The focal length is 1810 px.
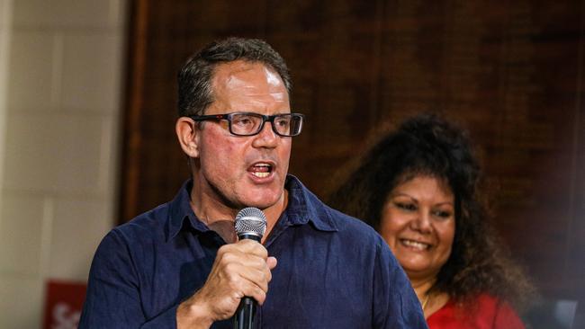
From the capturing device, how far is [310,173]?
27.1 feet

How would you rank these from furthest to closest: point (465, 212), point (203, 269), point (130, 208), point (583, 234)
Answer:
point (130, 208), point (583, 234), point (465, 212), point (203, 269)

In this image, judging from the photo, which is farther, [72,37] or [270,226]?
[72,37]

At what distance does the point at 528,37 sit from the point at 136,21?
2.07 meters

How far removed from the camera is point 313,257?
378 centimetres

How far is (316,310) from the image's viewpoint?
144 inches

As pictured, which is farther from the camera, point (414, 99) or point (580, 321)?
point (414, 99)

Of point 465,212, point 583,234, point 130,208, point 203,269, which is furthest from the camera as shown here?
point 130,208

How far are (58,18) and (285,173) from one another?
536cm

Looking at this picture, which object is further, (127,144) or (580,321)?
(127,144)

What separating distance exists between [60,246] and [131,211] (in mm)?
490

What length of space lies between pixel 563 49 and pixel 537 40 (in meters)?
0.14

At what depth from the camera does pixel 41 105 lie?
900cm

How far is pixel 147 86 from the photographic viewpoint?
870 centimetres

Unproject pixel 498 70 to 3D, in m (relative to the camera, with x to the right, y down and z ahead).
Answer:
(0.87, -0.40, 7.64)

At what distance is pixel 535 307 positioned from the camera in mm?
6156

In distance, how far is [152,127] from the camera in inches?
343

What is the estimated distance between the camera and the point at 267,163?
3660mm

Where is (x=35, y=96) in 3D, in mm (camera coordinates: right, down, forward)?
(-1283, -339, 9031)

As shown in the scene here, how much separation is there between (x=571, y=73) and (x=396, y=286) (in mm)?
3865

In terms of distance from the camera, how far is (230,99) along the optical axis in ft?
12.3

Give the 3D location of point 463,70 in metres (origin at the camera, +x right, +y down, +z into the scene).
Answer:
(0.73, -0.40, 7.76)

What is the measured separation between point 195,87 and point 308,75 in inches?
172
